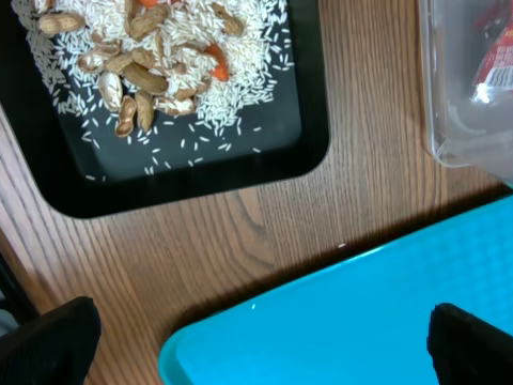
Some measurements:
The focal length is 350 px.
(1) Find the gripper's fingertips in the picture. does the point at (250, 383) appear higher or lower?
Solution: lower
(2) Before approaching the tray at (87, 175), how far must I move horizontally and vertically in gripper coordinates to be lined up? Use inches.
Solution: left 5.2 inches, down 1.1 inches
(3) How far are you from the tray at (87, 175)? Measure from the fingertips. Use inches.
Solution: 8.3 inches
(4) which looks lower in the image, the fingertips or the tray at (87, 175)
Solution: the fingertips
